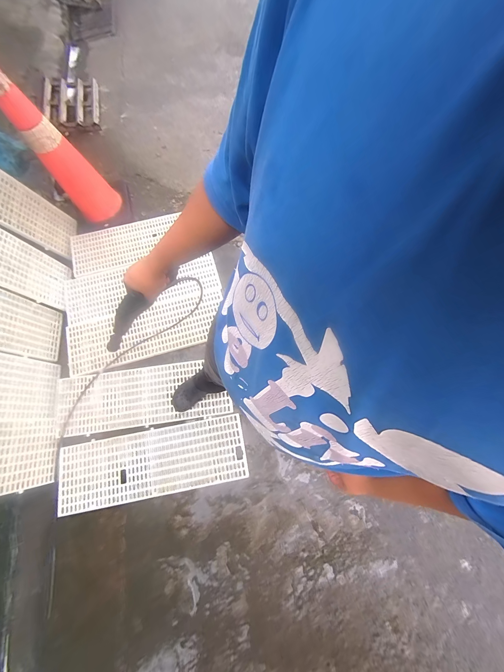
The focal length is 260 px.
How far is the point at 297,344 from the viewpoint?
219mm

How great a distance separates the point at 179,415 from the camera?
4.417 feet

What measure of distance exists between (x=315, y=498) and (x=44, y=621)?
1.334 m

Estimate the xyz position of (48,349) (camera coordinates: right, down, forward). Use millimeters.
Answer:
(-1145, 73, 1438)

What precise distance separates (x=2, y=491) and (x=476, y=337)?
1652 mm

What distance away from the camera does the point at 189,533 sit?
119.6cm

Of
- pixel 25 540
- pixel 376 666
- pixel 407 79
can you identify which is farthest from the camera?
pixel 25 540

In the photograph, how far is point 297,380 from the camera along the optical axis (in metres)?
0.245

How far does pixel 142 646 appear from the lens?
108.3cm

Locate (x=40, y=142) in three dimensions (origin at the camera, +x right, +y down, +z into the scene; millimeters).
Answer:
(-1067, -974, 1287)

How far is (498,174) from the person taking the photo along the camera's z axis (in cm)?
10.0

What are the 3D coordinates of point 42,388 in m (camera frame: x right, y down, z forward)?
(-1.098, 0.277, 1.342)

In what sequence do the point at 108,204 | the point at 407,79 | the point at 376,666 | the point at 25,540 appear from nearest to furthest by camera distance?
1. the point at 407,79
2. the point at 376,666
3. the point at 25,540
4. the point at 108,204

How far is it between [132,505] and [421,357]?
1.456 metres

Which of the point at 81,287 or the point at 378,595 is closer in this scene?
the point at 378,595

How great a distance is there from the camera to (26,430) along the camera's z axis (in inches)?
47.63

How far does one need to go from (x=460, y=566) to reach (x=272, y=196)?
5.927 feet

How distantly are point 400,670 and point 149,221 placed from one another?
2.623 meters

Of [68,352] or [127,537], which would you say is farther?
[68,352]

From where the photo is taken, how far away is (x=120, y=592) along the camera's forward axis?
113.5 centimetres

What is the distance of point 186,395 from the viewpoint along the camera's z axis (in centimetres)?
128.7
